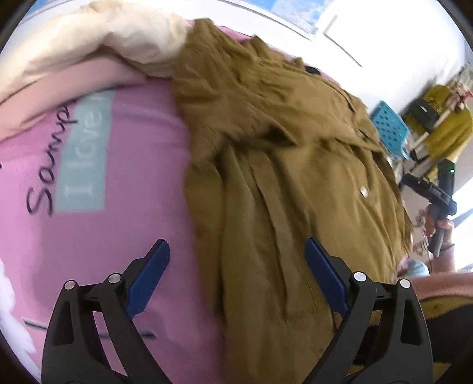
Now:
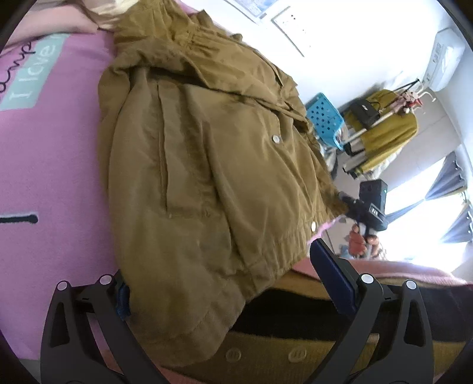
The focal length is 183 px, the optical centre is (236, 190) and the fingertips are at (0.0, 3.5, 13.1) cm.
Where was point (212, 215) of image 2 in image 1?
[320, 307]
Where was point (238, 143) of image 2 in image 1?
[335, 217]
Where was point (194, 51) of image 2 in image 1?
[267, 94]
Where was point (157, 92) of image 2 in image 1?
[253, 180]
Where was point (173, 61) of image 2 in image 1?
[259, 129]
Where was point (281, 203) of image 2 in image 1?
[371, 272]
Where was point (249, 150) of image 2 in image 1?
[345, 221]
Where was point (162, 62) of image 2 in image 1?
[249, 135]
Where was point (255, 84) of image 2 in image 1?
[335, 126]
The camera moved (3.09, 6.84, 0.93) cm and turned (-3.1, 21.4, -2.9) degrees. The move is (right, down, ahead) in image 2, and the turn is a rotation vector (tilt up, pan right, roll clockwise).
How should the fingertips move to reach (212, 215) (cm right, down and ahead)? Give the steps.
Same point in image 1: (320, 307)
Lens distortion: too large to triangulate
Depth by eye ≈ 13.5 cm
Right of the camera = (x - centre x) · depth / focal length = (212 - 236) · 13.5 / 183 = -1.8 cm
Down from the camera = (y - centre y) · depth / focal length = (215 - 190) · 13.5 / 183 = 1.8 cm
Offset = (right, down, depth) - fingertips = (-1.8, 1.8, 13.5) - (0.0, 3.5, 13.1) = (-1.8, -1.7, 0.4) cm
Would the fingertips close on that exact spot? maybe
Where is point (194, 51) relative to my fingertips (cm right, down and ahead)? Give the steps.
Same point in image 1: (267, 94)
Lens distortion: too large to triangulate
Depth by eye ≈ 21.4 cm
Right of the camera ≈ -6.5 cm
Down from the camera ≈ -21.2 cm
Offset = (right, down, depth) - fingertips = (-6.5, -21.2, 21.4) - (0.0, 3.5, 13.1) = (-6.5, -24.7, 8.3) cm
Would the fingertips close on that exact spot? no
